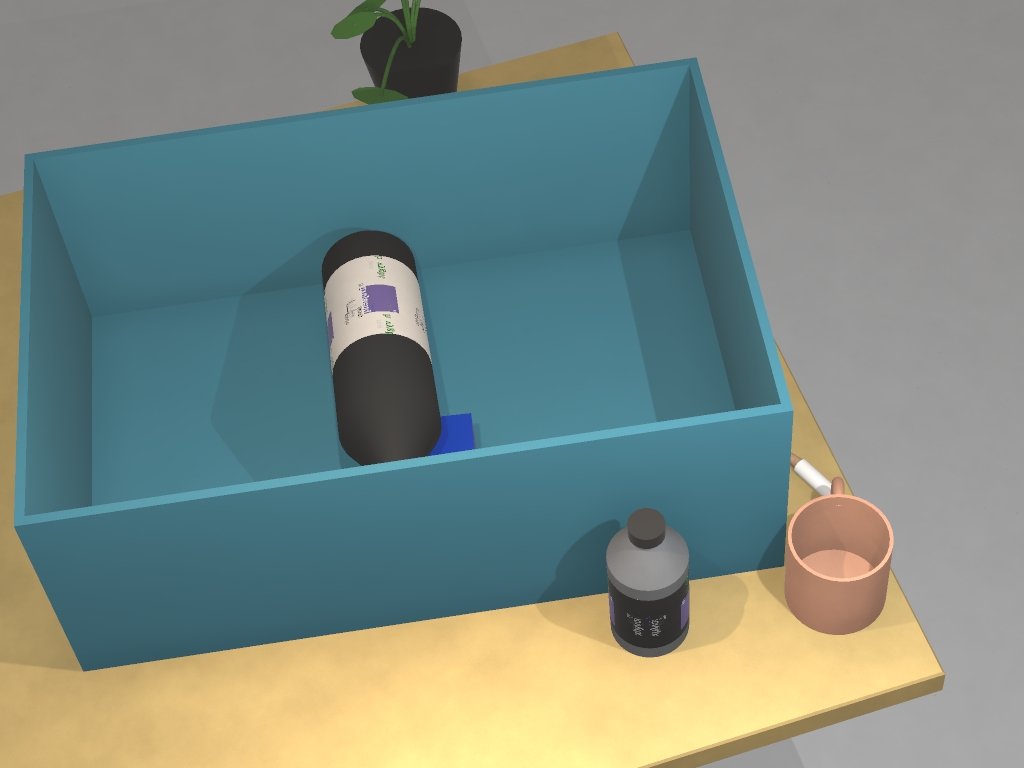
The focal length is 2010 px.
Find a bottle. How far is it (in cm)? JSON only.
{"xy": [648, 585], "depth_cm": 158.3}
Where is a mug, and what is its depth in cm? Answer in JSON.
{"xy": [838, 551], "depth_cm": 171.1}
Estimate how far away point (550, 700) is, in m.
1.648
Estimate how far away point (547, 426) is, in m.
1.816
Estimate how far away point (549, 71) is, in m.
2.105
